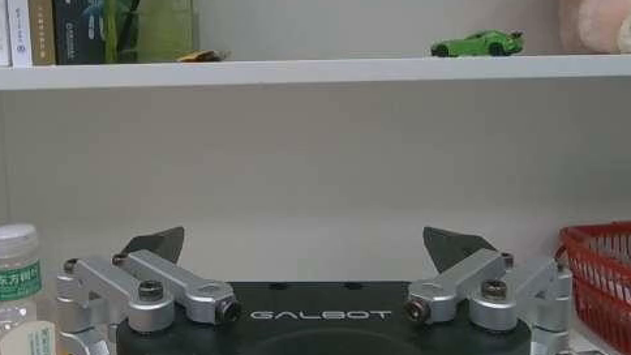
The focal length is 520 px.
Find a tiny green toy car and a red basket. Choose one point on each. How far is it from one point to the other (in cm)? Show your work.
Tiny green toy car: pixel (492, 41), depth: about 46.4 cm
Red basket: pixel (625, 298), depth: about 56.9 cm
Gap across the image: about 33.2 cm
Depth gap = 56.9 - 46.4 = 10.5 cm
Distance = sqrt(gap across the image^2 + depth gap^2) = sqrt(33.2^2 + 10.5^2) = 34.8 cm
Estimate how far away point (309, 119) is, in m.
0.67
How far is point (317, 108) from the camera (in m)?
0.67
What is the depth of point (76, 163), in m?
0.65
